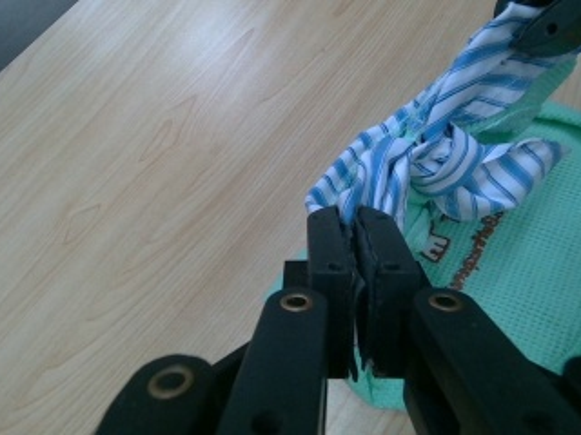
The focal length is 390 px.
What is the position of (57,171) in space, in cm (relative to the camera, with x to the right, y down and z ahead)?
(-16.0, -3.2, 27.3)

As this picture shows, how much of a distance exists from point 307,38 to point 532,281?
21.2 centimetres

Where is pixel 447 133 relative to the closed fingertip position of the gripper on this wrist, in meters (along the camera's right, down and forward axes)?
(0.032, -0.032, 0.003)

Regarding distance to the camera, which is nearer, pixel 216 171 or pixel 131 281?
pixel 131 281

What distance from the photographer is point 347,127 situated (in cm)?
23.9

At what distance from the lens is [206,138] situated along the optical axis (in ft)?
0.848

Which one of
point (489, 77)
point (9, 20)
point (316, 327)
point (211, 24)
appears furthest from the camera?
point (9, 20)

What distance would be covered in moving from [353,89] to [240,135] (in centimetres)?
7.8

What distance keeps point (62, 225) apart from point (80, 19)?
207 millimetres

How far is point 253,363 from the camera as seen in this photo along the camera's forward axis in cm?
5.7

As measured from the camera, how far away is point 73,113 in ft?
0.969

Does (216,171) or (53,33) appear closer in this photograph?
(216,171)

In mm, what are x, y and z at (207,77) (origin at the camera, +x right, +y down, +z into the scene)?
(-59, -101, 283)

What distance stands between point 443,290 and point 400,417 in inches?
4.84

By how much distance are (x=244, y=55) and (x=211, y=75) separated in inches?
1.09

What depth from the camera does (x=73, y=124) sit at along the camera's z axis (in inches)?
11.43

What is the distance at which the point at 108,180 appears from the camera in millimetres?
260

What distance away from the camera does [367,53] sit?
0.859ft

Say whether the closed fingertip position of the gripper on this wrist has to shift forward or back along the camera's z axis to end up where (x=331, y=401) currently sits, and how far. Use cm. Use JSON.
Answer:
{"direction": "forward", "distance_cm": 6.5}

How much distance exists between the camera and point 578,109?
8.37 inches

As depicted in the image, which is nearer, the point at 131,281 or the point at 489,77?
the point at 489,77

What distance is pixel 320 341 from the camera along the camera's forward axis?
0.061 m

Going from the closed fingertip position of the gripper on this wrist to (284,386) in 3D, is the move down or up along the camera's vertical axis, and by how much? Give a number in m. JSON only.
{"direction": "down", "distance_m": 0.016}

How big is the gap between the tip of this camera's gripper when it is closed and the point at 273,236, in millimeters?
109

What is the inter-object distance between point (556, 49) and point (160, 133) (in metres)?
0.228

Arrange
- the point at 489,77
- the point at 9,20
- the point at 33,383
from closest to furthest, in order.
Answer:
the point at 489,77
the point at 33,383
the point at 9,20

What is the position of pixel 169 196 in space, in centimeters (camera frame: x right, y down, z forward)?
(-7.4, -1.3, 24.4)
